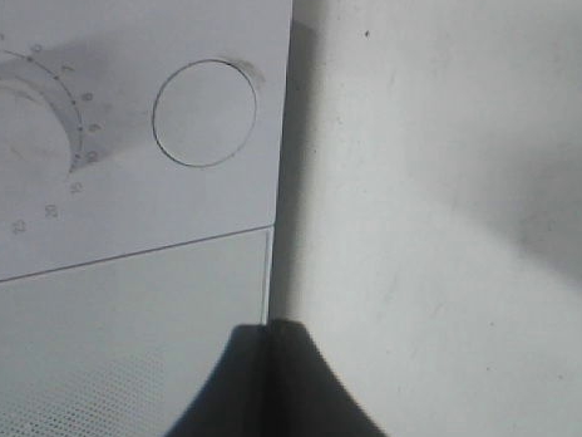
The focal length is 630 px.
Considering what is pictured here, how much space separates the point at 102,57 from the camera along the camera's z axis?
0.17 m

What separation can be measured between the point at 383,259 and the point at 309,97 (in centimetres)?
6.6

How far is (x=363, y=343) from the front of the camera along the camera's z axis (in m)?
0.22

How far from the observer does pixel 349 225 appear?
8.57 inches

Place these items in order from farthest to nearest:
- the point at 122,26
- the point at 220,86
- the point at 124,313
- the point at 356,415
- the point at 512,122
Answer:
1. the point at 124,313
2. the point at 220,86
3. the point at 122,26
4. the point at 512,122
5. the point at 356,415

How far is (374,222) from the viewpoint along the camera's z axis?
8.05 inches

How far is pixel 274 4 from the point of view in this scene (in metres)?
0.19

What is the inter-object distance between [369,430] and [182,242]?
0.14 meters

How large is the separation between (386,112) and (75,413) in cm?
15.2

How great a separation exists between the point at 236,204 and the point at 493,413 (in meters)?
0.10

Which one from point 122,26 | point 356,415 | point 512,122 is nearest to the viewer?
point 356,415

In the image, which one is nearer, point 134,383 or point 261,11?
point 261,11

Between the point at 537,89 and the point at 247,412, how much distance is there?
0.329 feet

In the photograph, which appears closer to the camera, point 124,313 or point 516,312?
point 516,312

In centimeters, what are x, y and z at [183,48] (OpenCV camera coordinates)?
(-3.2, -5.0, 18.4)

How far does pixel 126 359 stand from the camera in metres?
0.23

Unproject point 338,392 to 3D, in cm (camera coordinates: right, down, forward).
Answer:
(0.7, 2.5, 9.1)

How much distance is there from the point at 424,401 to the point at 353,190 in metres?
0.07

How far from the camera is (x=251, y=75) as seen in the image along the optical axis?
7.81 inches

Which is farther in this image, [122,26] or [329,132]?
[329,132]

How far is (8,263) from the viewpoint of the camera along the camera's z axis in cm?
18.6

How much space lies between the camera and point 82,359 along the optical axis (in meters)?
0.22

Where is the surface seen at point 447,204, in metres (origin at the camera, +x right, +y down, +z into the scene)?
(0.043, -0.004, 0.174)
